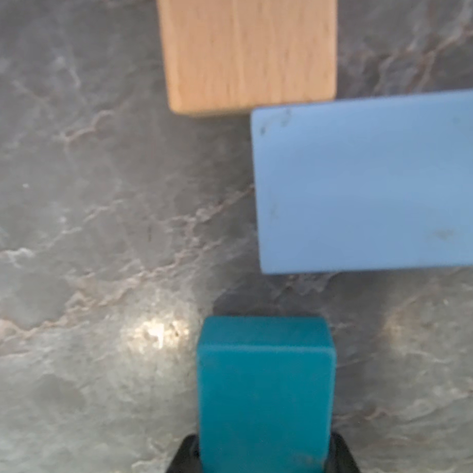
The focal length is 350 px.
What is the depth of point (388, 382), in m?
0.09
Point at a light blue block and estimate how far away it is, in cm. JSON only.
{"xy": [428, 176], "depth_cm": 6.1}
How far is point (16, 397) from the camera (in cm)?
10.0
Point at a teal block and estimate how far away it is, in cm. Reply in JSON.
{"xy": [266, 388], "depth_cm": 7.8}
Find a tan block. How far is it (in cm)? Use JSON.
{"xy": [247, 35], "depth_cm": 5.7}
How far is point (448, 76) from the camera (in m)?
0.07
